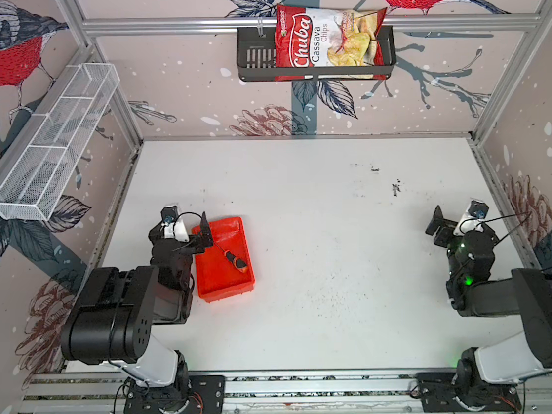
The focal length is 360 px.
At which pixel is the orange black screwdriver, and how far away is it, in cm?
(240, 264), 90.5 cm
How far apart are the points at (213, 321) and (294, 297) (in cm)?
20.3
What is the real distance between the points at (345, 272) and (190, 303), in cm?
39.7
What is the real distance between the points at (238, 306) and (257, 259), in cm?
12.9
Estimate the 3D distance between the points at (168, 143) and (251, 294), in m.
0.635
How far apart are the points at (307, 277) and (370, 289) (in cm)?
15.9
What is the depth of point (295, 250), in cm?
96.3
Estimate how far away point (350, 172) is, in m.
1.140
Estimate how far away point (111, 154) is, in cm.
113.1
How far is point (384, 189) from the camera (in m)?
1.099
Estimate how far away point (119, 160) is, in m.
1.187
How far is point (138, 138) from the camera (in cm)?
125.1
